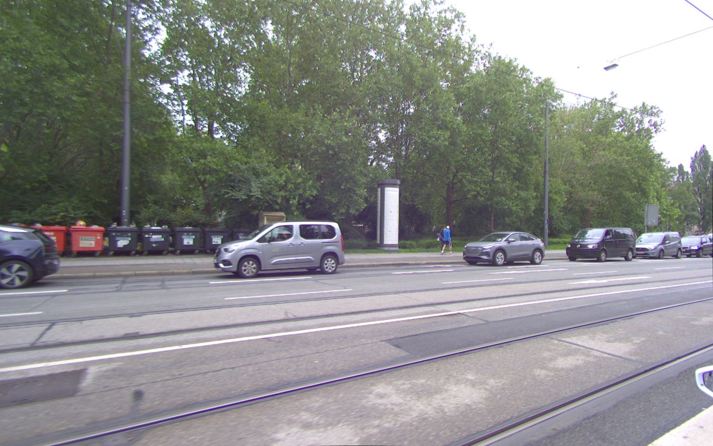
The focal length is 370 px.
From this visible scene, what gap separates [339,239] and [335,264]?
891mm

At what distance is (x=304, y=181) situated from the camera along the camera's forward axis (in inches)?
775

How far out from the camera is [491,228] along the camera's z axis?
128 ft

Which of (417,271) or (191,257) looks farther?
(191,257)

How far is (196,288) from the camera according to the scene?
855 centimetres

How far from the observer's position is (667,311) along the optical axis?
6.74 meters

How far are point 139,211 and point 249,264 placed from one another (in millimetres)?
9865

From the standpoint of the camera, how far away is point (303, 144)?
20733 mm

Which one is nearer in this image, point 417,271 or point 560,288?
point 560,288

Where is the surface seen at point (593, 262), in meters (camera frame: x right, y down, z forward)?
(11.28, 1.70, 17.58)

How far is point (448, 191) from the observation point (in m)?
35.9

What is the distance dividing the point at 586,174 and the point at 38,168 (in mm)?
48451

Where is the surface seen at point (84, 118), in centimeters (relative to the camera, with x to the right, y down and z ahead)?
(-1324, -497, 1765)

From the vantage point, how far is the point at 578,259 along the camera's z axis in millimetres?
19964

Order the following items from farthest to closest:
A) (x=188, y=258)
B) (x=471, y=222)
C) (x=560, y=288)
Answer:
(x=471, y=222), (x=188, y=258), (x=560, y=288)

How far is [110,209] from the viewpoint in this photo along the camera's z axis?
67.5 feet

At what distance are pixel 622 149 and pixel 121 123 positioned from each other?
2085 inches

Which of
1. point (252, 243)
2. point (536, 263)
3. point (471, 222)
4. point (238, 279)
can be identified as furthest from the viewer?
point (471, 222)

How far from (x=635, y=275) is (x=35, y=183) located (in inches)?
1097

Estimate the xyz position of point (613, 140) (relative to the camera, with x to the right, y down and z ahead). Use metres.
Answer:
(30.88, -9.91, 44.47)

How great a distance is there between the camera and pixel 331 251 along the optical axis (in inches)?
512

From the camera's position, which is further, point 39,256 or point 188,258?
point 188,258

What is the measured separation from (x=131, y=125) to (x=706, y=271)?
25977 millimetres
